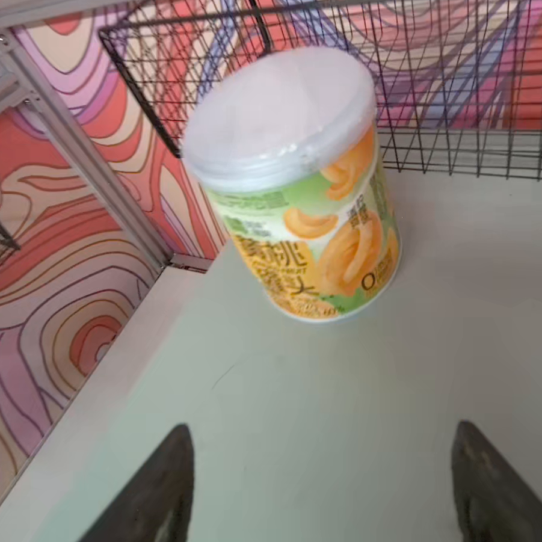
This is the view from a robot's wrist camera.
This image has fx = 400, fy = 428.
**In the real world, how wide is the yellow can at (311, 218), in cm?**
6.5 cm

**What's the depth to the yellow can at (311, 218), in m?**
0.144 m

